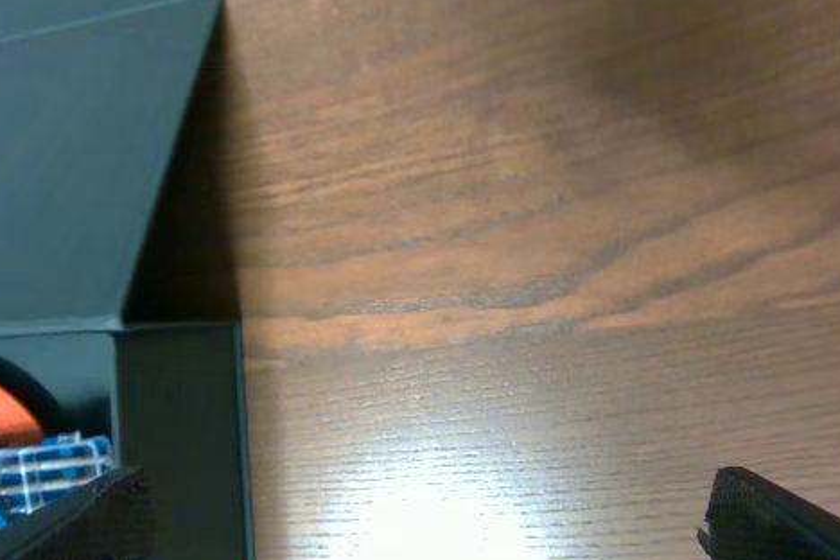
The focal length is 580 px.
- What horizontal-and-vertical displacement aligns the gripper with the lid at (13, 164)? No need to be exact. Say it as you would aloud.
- Twenty centimetres to the left; two centimetres up
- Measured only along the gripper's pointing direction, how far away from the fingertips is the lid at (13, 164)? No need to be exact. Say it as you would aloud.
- Twenty centimetres
